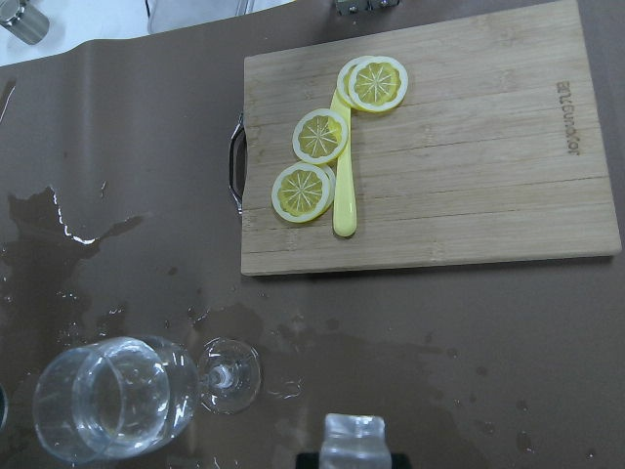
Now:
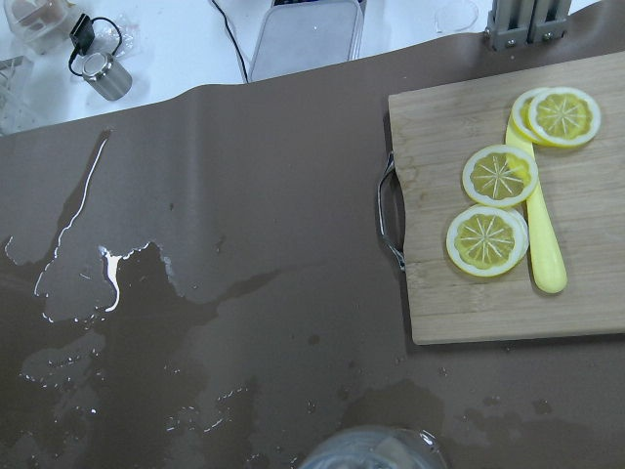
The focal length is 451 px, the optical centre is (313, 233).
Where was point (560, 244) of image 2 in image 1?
[359, 196]
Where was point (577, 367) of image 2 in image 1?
[362, 294]
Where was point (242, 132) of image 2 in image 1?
[126, 86]
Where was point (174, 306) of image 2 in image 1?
[66, 242]
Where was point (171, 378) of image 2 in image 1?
[63, 301]
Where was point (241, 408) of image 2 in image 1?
[115, 325]
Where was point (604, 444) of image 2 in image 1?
[371, 351]
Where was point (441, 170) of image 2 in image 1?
[279, 129]
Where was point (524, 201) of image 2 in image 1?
[336, 159]
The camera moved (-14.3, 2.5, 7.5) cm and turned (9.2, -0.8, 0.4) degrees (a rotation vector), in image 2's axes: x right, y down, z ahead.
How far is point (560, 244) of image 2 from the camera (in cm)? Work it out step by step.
In image 1: (359, 196)
Lens distortion: small
With the camera's turn undone = (359, 196) rotated by (-9.2, 0.8, -0.4) degrees = (365, 268)
Parallax in x = 365 - 560 = -195 px
Pixels from centre = 365 - 313 = 52 px
Depth = (focal length × move right - pixels from centre × move ahead) / parallax = (451 × (-14.3) - 52 × 7.5) / (-195) = (-6449.3 - 390) / (-195) = -6839.3 / (-195) = 35.1 cm
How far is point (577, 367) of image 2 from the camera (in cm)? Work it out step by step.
In image 1: (362, 294)
Lens distortion: small
With the camera's turn undone = (362, 294) rotated by (-9.2, 0.8, -0.4) degrees = (371, 370)
Parallax in x = 371 - 577 = -206 px
Pixels from centre = 371 - 313 = 58 px
Depth = (focal length × move right - pixels from centre × move ahead) / parallax = (451 × (-14.3) - 58 × 7.5) / (-206) = (-6449.3 - 435) / (-206) = -6884.3 / (-206) = 33.4 cm
